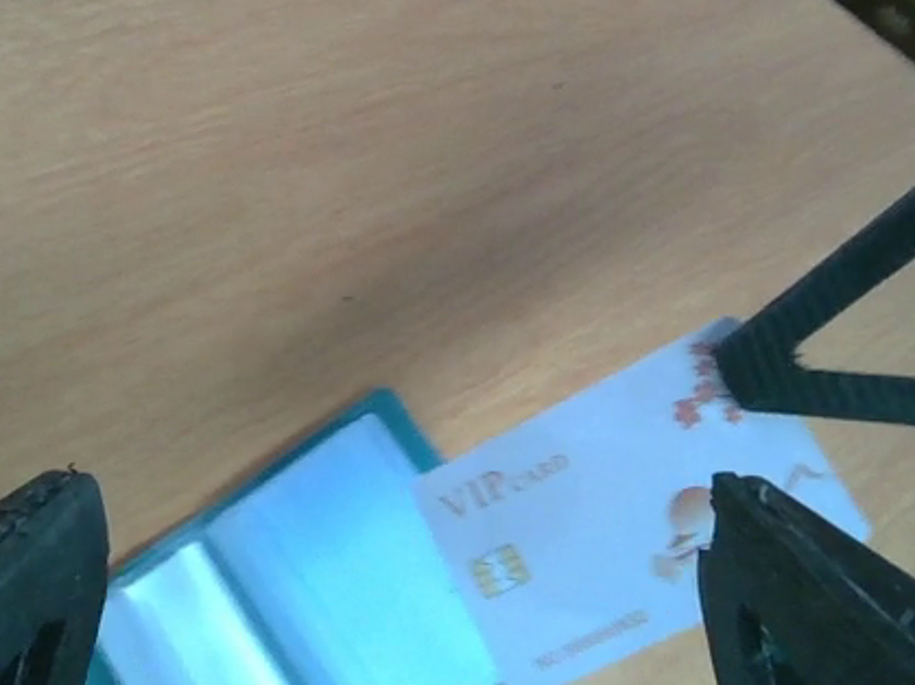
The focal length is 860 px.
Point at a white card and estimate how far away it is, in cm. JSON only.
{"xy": [623, 544], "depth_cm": 18.8}
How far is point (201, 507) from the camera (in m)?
0.280
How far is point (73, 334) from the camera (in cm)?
29.1
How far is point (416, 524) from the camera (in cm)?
29.1
